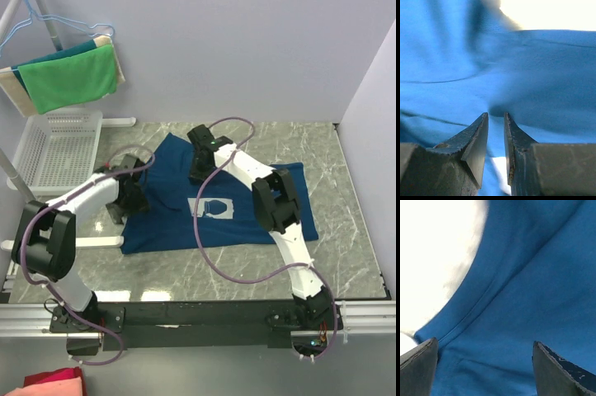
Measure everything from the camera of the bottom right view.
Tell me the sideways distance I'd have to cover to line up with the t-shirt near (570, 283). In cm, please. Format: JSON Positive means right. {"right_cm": 6}
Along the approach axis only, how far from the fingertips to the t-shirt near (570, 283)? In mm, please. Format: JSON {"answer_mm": 39}
